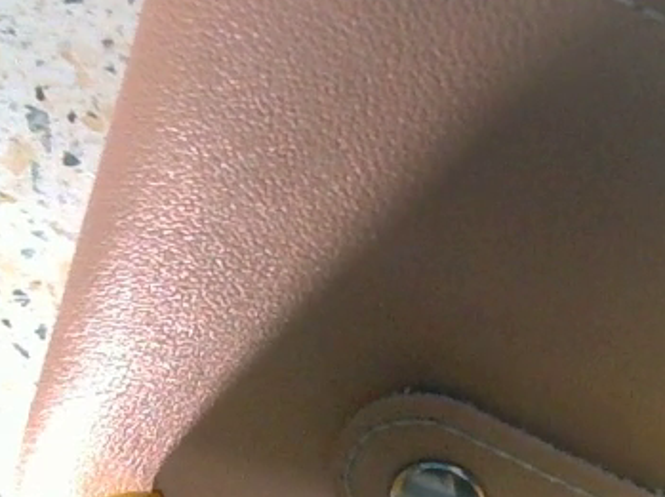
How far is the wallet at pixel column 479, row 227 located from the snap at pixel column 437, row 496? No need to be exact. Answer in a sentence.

That's roughly 1 inch.

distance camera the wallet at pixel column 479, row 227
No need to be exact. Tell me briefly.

About 3 inches.

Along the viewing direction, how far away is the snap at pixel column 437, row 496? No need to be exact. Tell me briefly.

Somewhere near 3 inches.

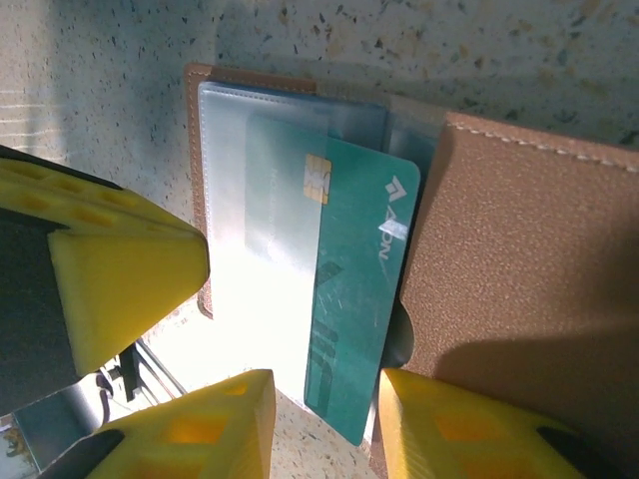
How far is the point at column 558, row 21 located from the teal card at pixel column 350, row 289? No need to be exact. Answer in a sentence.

That's roughly 3 inches.

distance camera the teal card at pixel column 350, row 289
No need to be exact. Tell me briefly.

About 4 inches.

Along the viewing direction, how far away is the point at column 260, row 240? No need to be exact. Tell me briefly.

Somewhere near 5 inches.

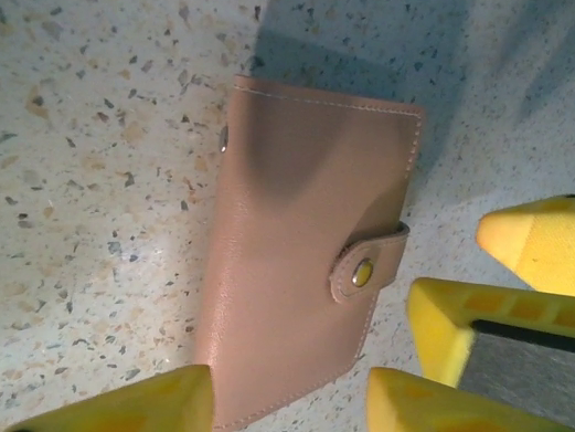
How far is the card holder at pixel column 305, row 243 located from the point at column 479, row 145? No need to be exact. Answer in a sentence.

That's roughly 5 inches.

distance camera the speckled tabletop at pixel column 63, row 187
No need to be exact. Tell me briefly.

About 4 inches.

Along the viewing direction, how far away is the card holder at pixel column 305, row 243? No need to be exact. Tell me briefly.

Somewhere near 5 inches.

